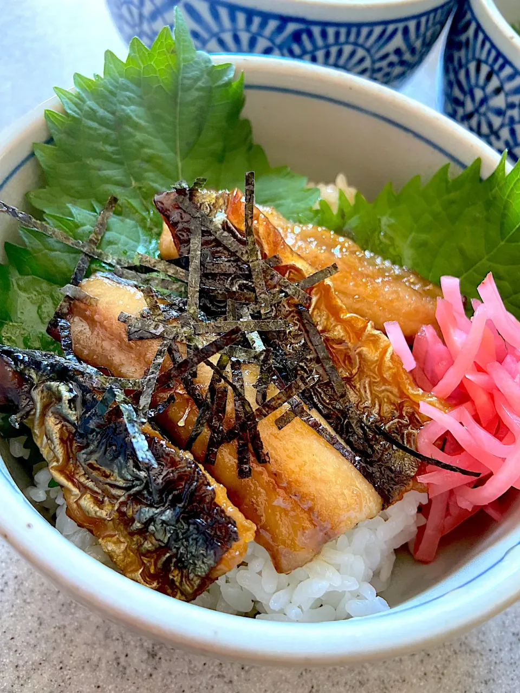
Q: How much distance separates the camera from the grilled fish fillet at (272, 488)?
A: 206 mm
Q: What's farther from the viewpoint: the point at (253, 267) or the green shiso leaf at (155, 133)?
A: the green shiso leaf at (155, 133)
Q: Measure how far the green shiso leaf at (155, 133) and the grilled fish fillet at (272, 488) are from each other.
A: 111 mm
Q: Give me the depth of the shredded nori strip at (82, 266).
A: 232 mm
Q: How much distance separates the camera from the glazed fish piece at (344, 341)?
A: 229 mm
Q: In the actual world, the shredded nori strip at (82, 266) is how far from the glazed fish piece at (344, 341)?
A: 68 mm
